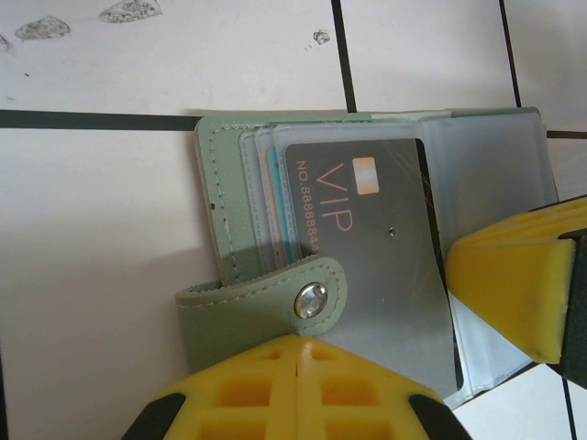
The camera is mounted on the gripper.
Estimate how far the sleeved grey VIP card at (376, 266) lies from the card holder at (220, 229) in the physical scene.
Just about 4.7 cm.
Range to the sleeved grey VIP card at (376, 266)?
10.7 cm, roughly.
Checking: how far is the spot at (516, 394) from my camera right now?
14.6 cm from the camera.
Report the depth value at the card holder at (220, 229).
Close to 9.0 cm.
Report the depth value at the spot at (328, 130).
Approximately 10.6 cm.
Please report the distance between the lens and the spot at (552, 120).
Close to 18.1 cm.
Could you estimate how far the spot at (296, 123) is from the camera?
Roughly 10.3 cm from the viewpoint.
